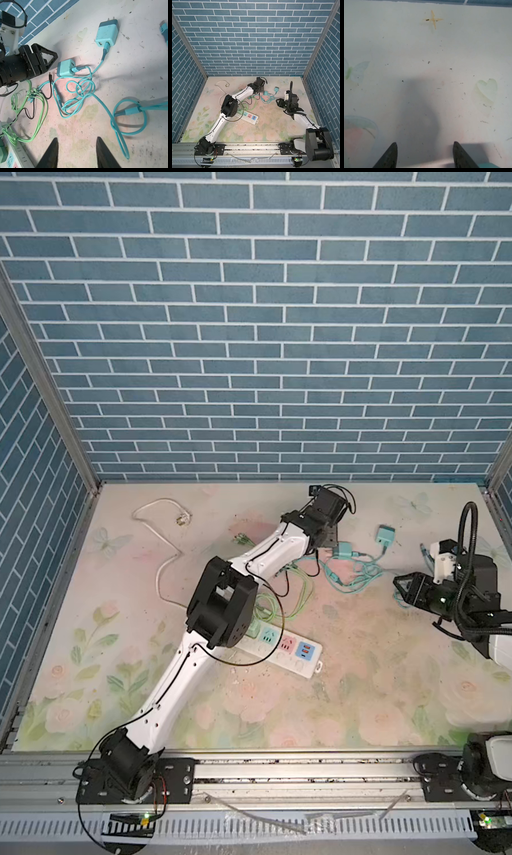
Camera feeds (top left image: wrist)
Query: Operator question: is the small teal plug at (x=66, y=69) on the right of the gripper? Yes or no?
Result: No.
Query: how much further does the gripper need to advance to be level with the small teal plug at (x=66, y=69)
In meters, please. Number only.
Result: 0.176
